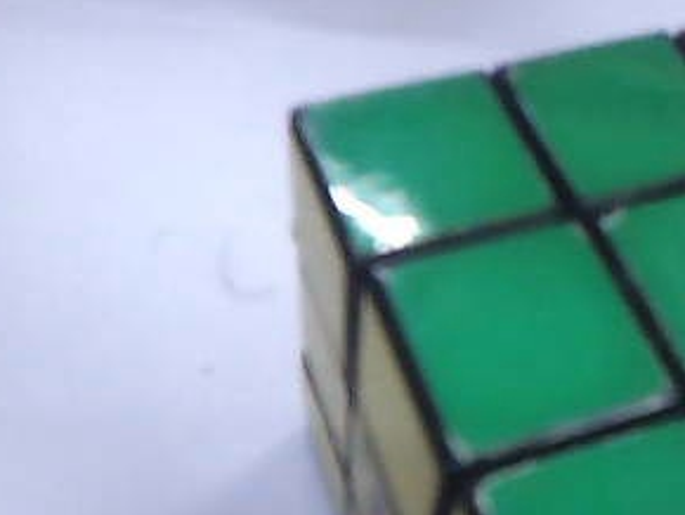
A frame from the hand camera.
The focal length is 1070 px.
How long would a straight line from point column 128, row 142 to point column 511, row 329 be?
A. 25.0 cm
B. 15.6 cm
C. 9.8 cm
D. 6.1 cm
C
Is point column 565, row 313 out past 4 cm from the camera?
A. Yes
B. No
A
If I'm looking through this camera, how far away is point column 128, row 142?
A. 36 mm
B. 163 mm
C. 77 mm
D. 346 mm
B
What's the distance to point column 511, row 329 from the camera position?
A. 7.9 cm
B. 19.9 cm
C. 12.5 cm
A
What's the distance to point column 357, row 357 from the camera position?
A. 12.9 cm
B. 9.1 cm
B
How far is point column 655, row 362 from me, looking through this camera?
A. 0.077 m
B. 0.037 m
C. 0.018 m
A
